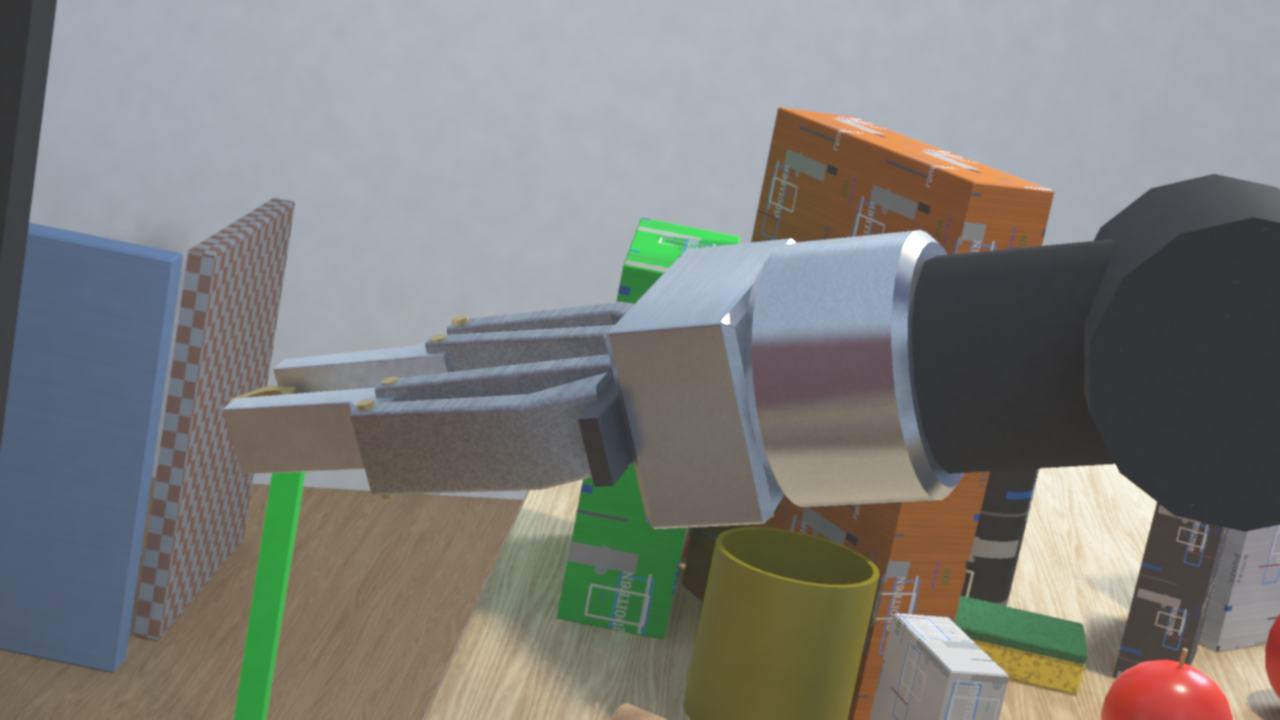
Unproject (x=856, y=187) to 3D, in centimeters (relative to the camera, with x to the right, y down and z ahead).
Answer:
(11.4, -9.1, 118.2)

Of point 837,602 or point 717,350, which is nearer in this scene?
point 717,350

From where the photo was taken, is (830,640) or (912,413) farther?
(830,640)

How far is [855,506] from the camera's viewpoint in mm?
1167

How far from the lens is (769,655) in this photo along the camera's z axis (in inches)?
42.90

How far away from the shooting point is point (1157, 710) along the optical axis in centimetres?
112.8

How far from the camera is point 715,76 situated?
4444 mm

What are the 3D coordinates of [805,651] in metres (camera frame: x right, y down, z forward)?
(0.080, 0.142, 1.089)

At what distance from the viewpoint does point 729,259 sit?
0.589m

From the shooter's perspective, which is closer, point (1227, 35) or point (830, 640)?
point (830, 640)

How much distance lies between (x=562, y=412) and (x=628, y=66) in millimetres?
3851

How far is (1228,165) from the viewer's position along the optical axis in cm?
495.9

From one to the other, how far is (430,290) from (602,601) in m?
3.164

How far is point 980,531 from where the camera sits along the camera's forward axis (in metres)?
1.333

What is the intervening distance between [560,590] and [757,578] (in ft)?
0.703

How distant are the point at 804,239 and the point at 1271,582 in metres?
0.410

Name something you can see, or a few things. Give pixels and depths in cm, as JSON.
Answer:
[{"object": "mug", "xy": [780, 628], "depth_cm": 108.6}]

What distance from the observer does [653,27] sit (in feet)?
14.325
